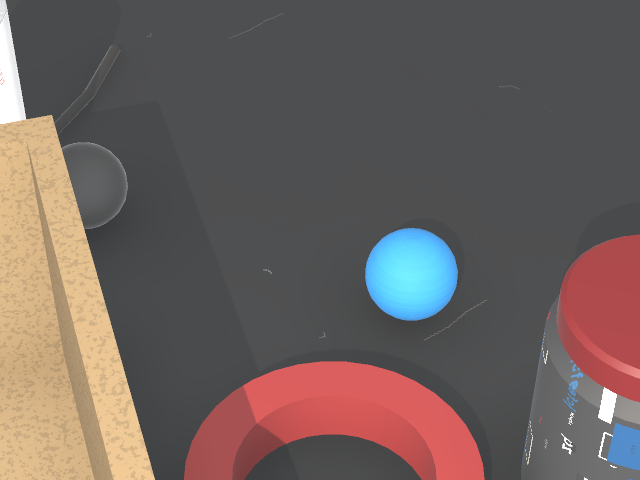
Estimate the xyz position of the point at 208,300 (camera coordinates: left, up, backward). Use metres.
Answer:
(0.049, -0.027, -0.622)

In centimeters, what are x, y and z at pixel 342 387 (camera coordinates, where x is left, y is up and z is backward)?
(-0.9, -5.8, -55.4)

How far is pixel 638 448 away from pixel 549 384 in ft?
0.12

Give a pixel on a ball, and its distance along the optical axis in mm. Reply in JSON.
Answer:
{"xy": [95, 182], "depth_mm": 629}

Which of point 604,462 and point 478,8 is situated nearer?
point 604,462

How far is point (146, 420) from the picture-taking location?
0.57 meters

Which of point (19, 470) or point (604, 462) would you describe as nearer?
point (604, 462)

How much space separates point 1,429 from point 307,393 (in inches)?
4.90

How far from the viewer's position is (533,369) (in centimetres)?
59.3

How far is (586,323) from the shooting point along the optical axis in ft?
1.53

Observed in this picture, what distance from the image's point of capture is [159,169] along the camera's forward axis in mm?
686

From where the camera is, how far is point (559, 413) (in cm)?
48.6

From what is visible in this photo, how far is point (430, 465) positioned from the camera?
535 millimetres

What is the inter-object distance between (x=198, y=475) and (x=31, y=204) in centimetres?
12.0

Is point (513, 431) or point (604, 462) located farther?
point (513, 431)

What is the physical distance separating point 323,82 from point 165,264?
15.5 cm

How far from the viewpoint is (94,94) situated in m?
0.72

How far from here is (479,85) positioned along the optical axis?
29.04 inches
